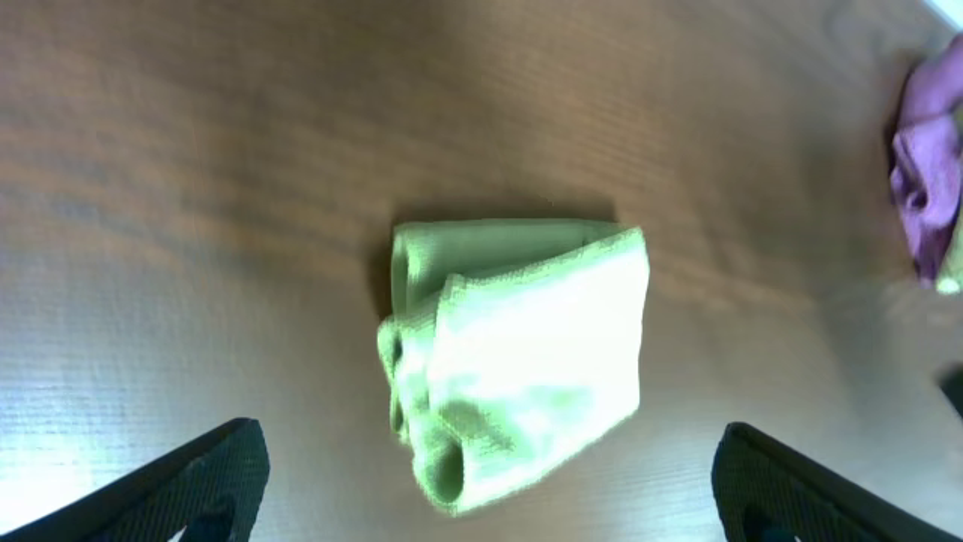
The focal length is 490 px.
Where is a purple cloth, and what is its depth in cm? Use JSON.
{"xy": [927, 173], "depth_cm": 47.0}
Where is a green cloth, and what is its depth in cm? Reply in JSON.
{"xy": [509, 337], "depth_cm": 22.0}
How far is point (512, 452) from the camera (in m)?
0.226
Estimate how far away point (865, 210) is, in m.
0.486
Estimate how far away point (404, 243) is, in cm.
22.3
